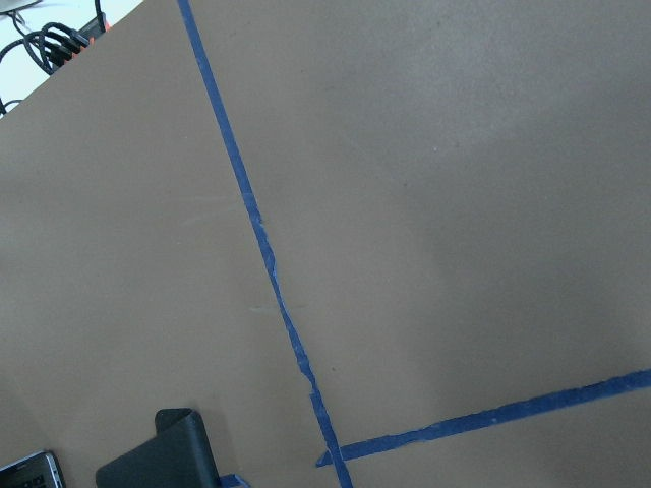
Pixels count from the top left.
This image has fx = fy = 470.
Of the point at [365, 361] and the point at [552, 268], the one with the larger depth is the point at [365, 361].
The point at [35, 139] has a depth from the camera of 46.9 cm.
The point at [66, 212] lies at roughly 45.0 cm from the camera.
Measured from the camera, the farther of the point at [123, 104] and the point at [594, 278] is the point at [123, 104].
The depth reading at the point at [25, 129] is 47.5 cm.
